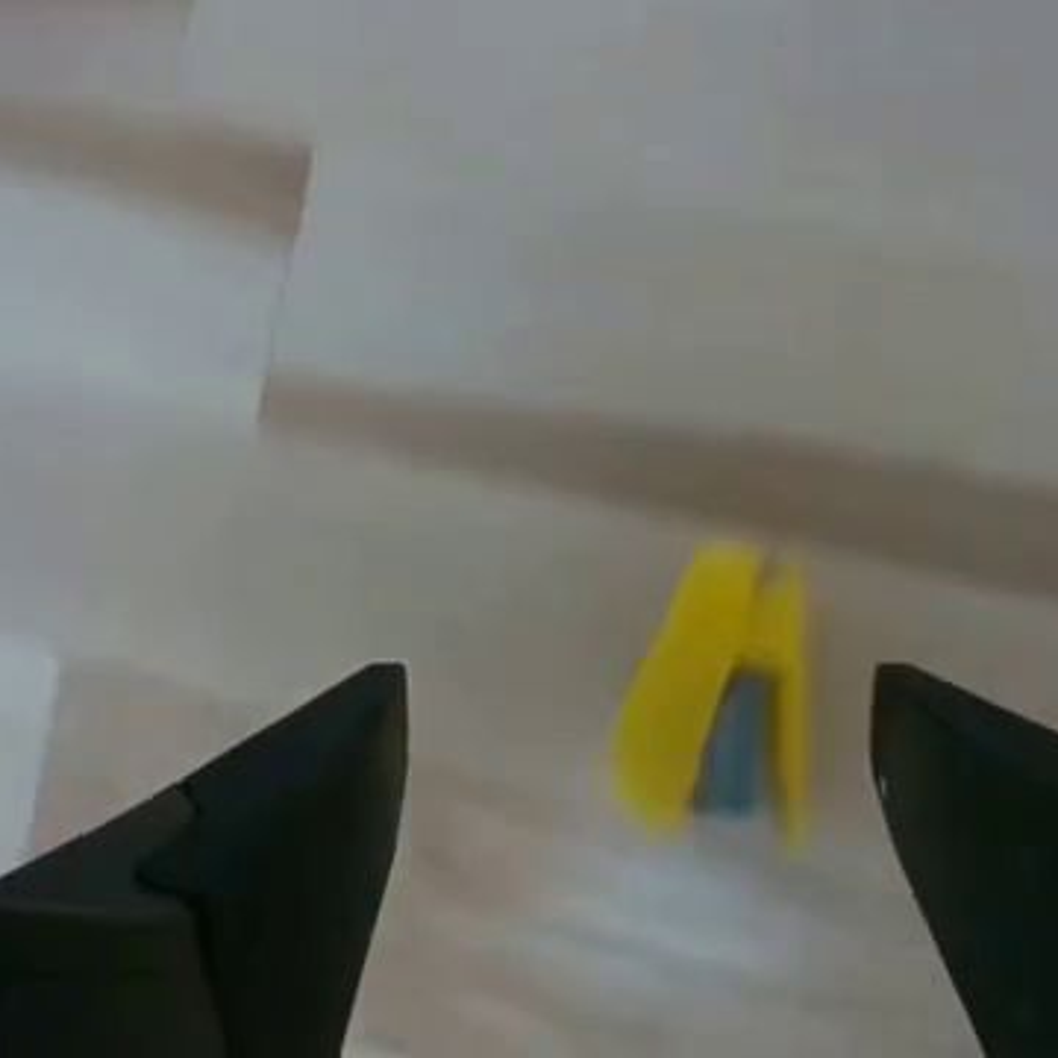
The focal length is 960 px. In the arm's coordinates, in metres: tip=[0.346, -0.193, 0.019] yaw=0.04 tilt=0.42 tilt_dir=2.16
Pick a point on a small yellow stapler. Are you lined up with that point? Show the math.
Small yellow stapler: pixel (715, 700)
Where the gripper would land: (663, 685)
Gap right in the picture ≈ 0.007 m
Gap up in the picture ≈ -0.001 m
Picture right, in the arm's axes = (cos(yaw), sin(yaw)) = (cos(0.04), sin(0.04)) = (0.999, 0.040)
Picture up, in the arm's axes = (-sin(yaw), cos(yaw)) = (-0.040, 0.999)
Move = gap right × picture right + gap up × picture up = 0.007 × (0.999, 0.040) + (-0.001) × (-0.040, 0.999) = (0.007, -0.001) m
Goal = tip + move = (0.346, -0.193) + (0.007, -0.001) = (0.353, -0.194) m
Length of the move = √(0.007² + (-0.001)²) = 0.007 m
Lined up (within 0.02 m)? 0.007 < 0.02, so yes
